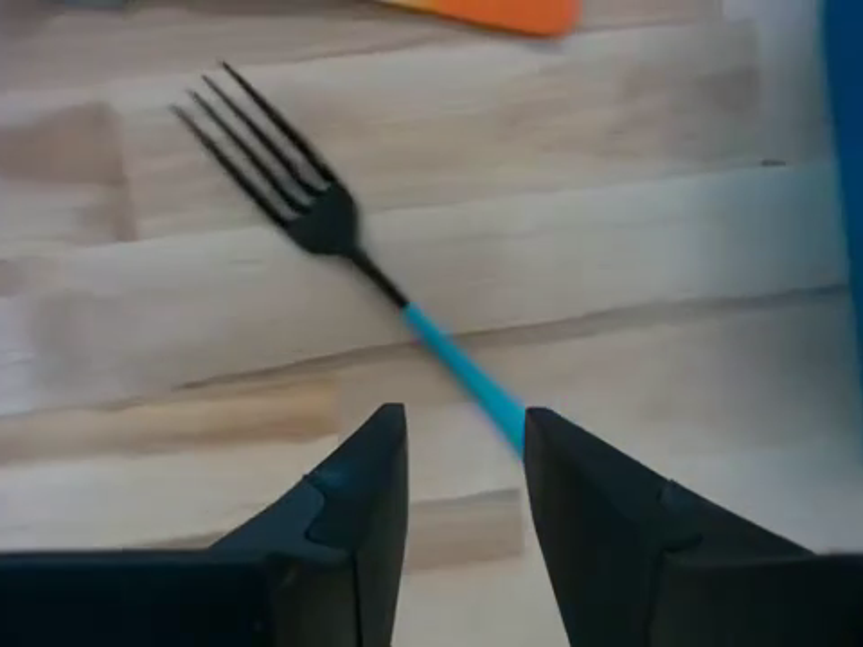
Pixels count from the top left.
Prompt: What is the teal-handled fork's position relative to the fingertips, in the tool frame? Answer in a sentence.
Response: Using the gripper's own axes, the move from the fingertips to the teal-handled fork is 49 mm to the left, 41 mm up and 73 mm forward.

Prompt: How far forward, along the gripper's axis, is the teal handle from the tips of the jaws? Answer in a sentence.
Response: The forward distance from the fingertips along the approach axis to the teal handle is 61 mm.

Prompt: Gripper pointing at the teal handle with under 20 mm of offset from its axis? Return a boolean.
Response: False

